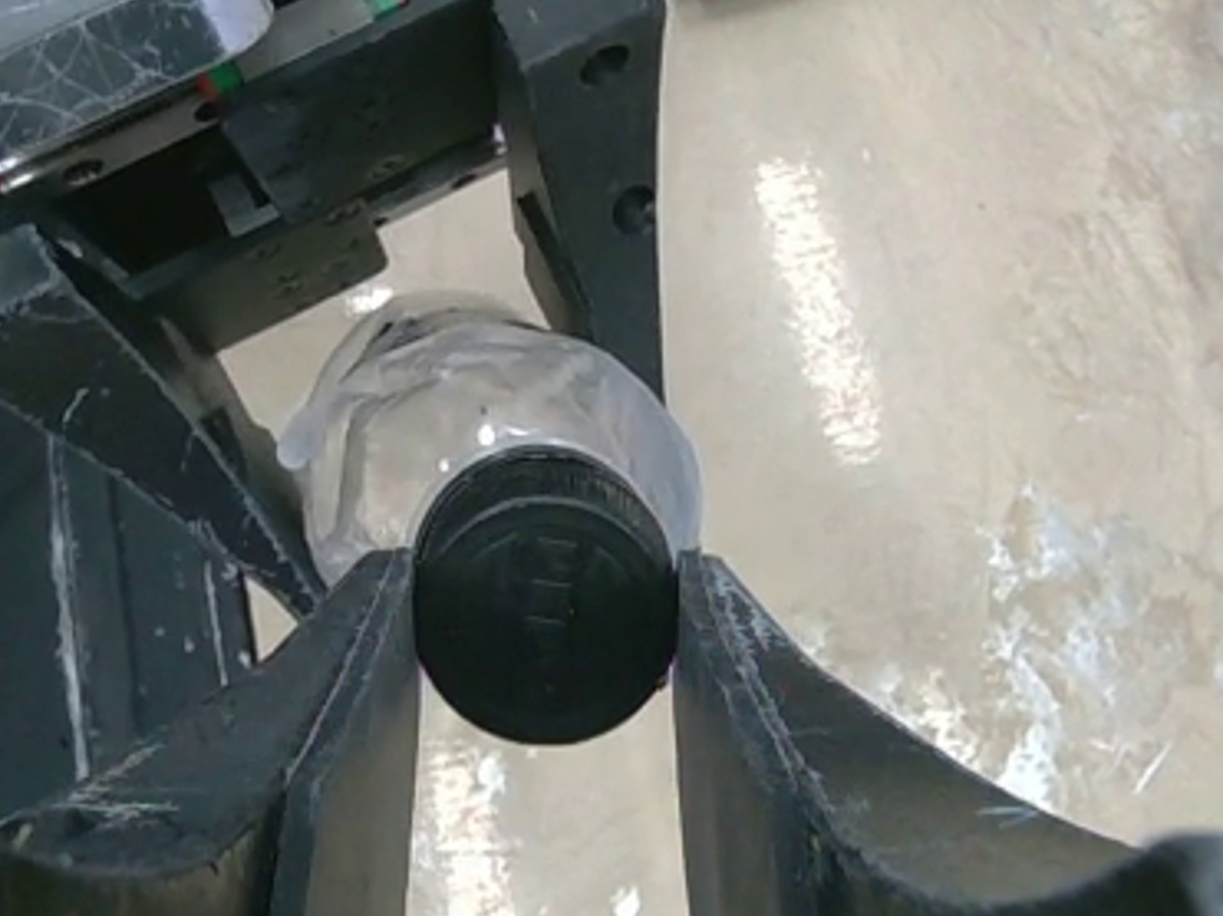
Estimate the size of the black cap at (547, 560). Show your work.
Real span ≈ 3.2 cm
Edge pixels: (547, 449), (547, 743)
Span in the image = 743 - 449 = 294 px
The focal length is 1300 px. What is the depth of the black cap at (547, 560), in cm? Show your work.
Depth = focal length × real span / span in the image = 1300 × 3.2 / 294 = 14.1 cm
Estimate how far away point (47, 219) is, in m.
0.19
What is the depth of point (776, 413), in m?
0.45
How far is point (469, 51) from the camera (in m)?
0.18
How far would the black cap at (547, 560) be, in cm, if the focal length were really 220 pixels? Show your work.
Depth = focal length × real span / span in the image = 220 × 3.2 / 294 = 2.4 cm
